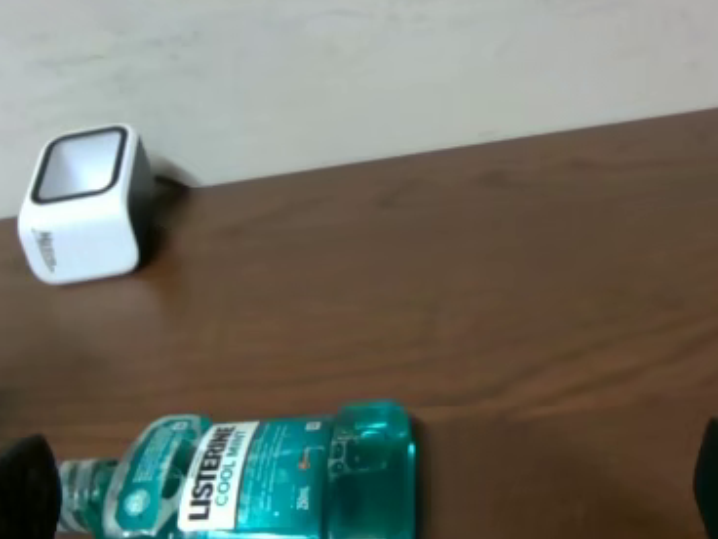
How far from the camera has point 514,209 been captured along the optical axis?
1.580 ft

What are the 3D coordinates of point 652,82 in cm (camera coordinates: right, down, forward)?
(26.2, -16.6, 55.7)

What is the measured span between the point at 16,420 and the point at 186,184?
0.30 meters

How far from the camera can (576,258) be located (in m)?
0.42

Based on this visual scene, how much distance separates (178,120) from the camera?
582 millimetres

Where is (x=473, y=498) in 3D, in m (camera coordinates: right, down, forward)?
(0.050, 0.100, 0.279)

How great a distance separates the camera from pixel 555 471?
283mm

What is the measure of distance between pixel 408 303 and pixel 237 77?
0.929 feet

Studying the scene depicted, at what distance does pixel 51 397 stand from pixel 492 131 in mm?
421

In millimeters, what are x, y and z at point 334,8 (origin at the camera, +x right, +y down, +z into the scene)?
(-21, -219, 527)

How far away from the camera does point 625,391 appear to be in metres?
0.31

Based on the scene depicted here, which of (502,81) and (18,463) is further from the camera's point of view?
(502,81)

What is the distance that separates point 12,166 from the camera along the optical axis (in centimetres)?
61.0

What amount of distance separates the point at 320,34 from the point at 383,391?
334mm

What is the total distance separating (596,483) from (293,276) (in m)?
0.25

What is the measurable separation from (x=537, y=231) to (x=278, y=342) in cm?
20.0

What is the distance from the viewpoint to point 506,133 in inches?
22.99

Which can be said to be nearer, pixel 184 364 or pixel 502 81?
pixel 184 364

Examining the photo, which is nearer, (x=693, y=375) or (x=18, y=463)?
(x=18, y=463)

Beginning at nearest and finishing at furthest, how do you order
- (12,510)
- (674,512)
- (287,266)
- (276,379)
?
(12,510) → (674,512) → (276,379) → (287,266)

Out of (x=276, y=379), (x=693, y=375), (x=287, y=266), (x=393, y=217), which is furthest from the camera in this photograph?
(x=393, y=217)

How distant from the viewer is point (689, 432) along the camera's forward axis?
0.29 metres

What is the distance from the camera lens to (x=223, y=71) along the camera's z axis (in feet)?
1.83
